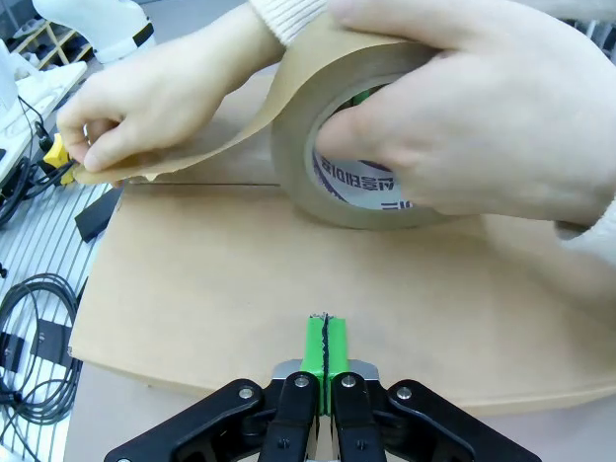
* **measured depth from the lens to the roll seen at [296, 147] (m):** 0.157
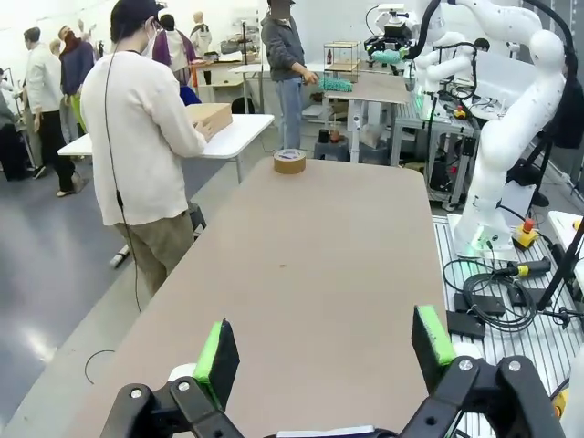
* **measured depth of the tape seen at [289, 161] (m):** 1.088
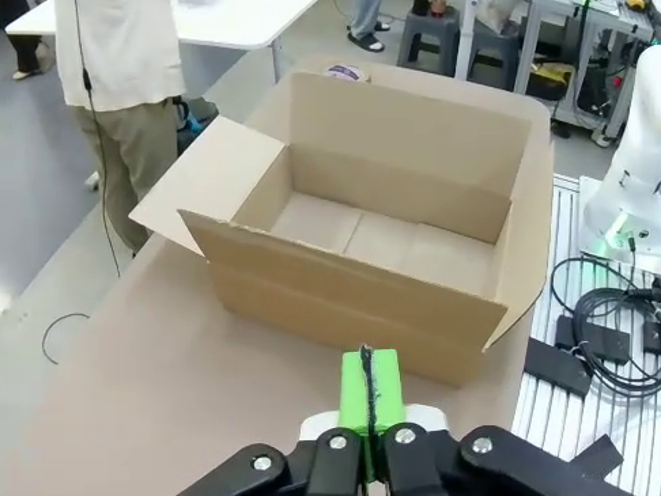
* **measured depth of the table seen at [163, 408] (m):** 0.585
